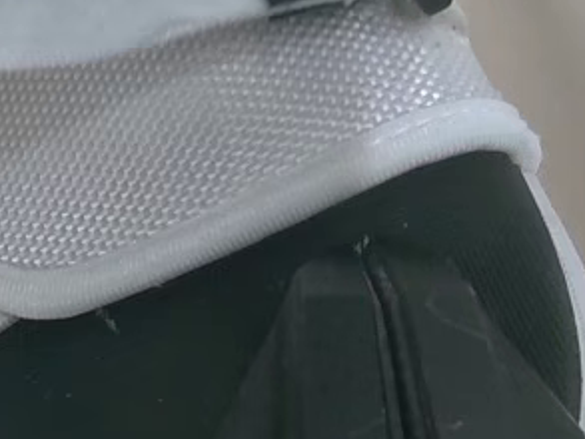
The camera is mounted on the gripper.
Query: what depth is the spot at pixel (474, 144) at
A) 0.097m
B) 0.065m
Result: A)
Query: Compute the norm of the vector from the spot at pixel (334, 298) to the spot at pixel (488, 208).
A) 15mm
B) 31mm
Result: B)
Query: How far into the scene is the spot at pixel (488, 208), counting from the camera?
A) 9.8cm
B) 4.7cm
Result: A)
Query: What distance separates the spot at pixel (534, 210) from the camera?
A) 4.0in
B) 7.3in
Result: A)
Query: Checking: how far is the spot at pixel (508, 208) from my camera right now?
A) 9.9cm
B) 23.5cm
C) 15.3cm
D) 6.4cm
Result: A)
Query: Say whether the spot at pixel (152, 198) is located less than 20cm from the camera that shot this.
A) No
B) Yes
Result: B)
